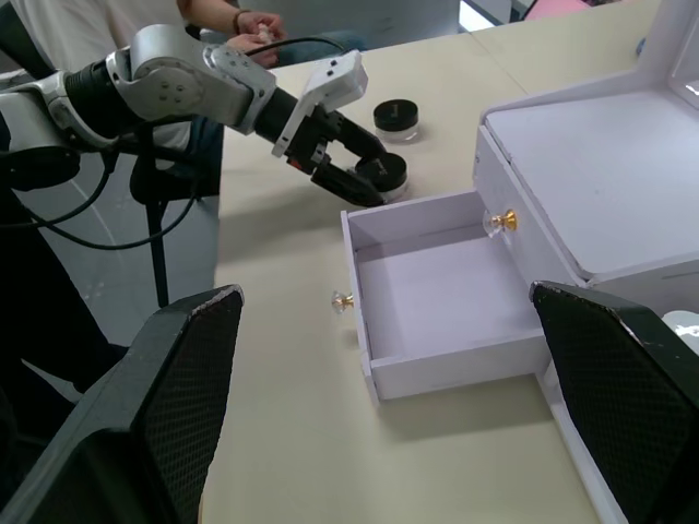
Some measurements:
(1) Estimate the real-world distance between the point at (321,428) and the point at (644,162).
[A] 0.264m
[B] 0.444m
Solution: [A] 0.264m
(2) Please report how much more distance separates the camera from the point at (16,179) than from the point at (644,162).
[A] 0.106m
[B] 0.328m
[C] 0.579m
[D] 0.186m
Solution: [A] 0.106m
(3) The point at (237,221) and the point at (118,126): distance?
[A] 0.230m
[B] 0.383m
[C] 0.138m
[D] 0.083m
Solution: [C] 0.138m
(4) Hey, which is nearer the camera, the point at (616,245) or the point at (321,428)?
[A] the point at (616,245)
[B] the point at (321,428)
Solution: [A] the point at (616,245)
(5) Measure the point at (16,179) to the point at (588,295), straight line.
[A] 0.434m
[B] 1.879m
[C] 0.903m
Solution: [A] 0.434m
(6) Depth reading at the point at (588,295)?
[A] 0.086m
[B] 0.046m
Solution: [A] 0.086m
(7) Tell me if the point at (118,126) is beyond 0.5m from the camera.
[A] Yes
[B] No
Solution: [B] No
